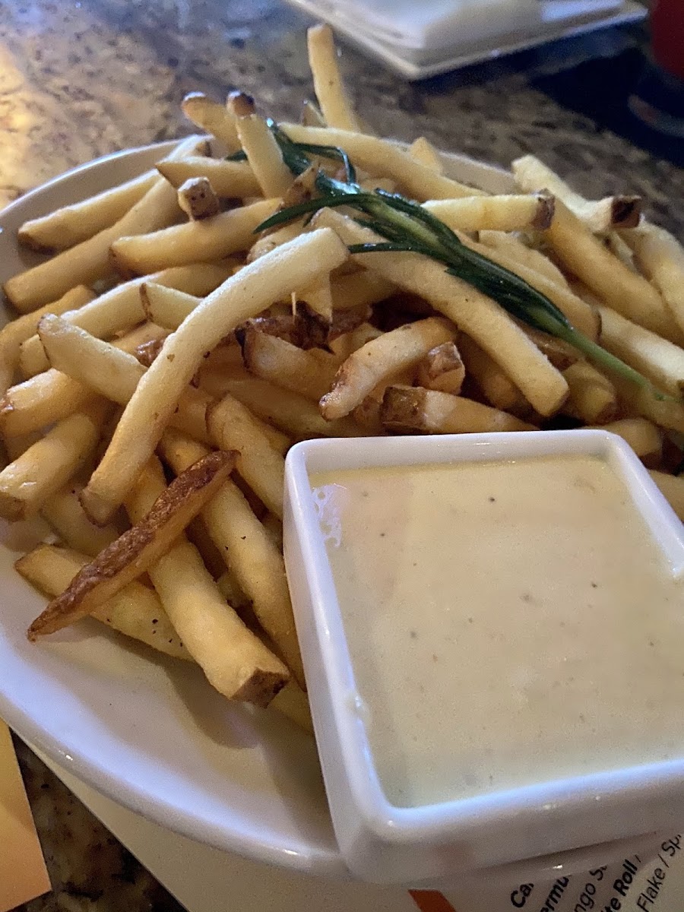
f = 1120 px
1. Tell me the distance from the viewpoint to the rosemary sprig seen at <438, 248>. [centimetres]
About 25.6 centimetres
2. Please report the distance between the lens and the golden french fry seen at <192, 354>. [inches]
About 9.0 inches
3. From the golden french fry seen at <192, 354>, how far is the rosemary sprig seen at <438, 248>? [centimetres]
About 6.5 centimetres
